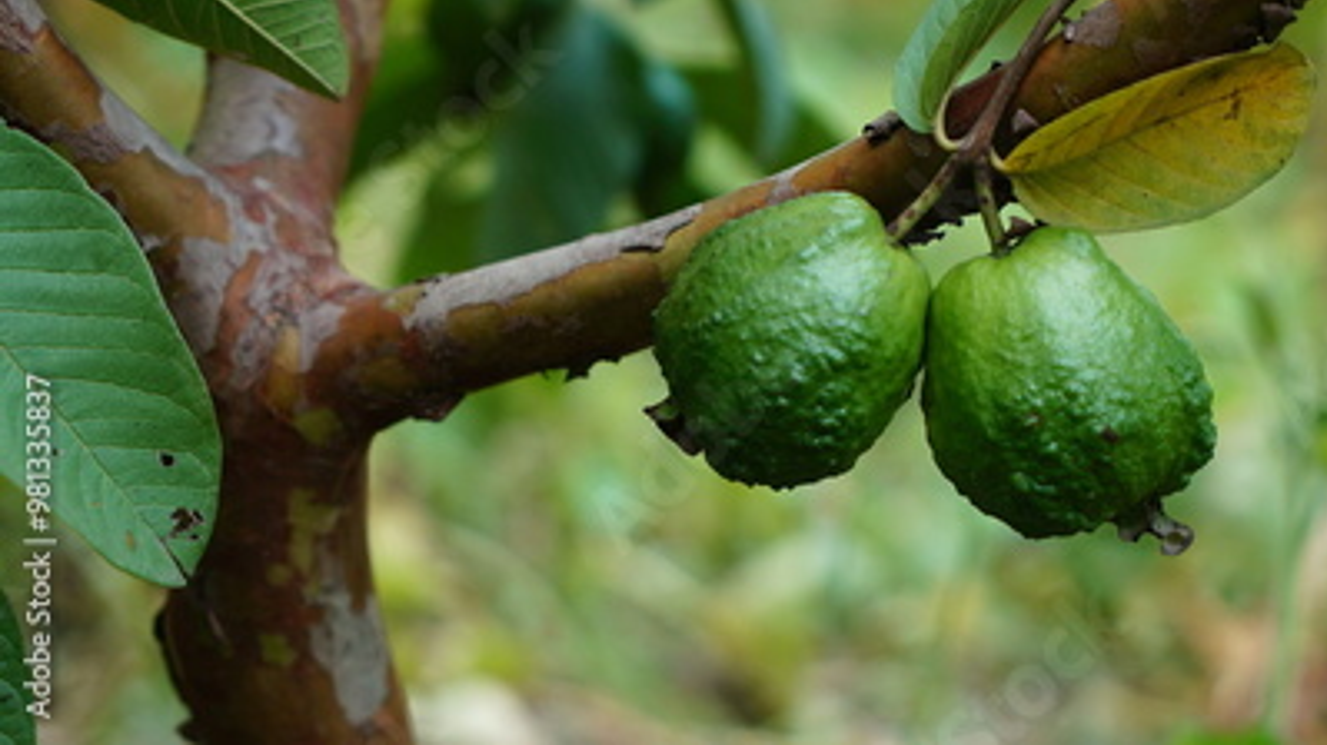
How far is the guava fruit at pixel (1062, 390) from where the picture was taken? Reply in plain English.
It's about 51cm away.

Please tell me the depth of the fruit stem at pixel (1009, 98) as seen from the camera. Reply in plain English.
Its depth is about 52cm.

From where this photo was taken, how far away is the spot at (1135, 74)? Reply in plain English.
Approximately 52cm.

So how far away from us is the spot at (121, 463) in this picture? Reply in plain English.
Maybe 51cm.

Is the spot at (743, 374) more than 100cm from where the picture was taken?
No

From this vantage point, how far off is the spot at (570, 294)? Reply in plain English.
About 55cm from the camera.

